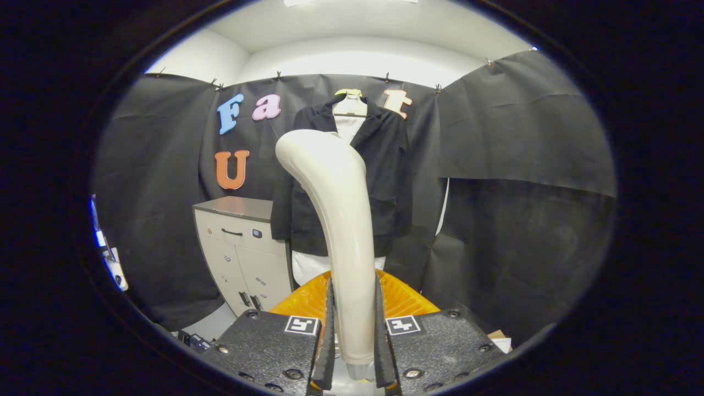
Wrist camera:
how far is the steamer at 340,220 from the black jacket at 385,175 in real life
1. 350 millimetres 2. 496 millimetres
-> 2. 496 millimetres
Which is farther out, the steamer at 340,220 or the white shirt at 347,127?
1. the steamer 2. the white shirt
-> 2. the white shirt
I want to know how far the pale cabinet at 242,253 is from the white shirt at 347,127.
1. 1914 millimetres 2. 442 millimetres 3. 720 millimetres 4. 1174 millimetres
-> 3. 720 millimetres
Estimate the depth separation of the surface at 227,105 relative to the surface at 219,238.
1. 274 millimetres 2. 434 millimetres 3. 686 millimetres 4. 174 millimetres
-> 1. 274 millimetres
